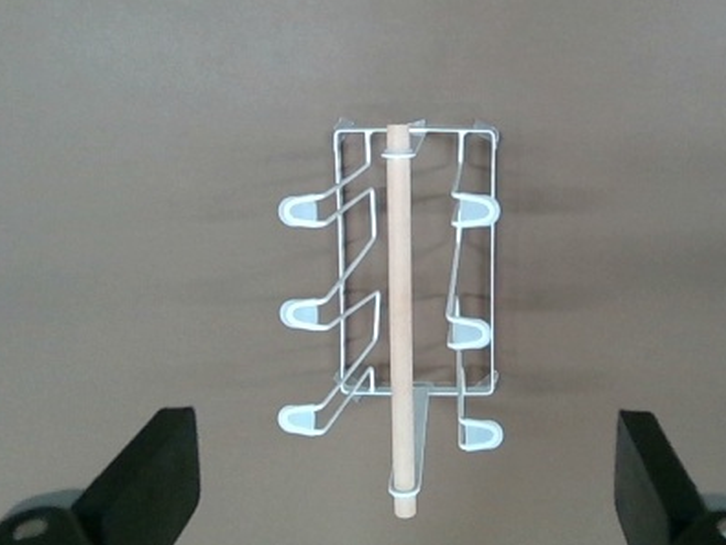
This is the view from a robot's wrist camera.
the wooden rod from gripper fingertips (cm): 26.6
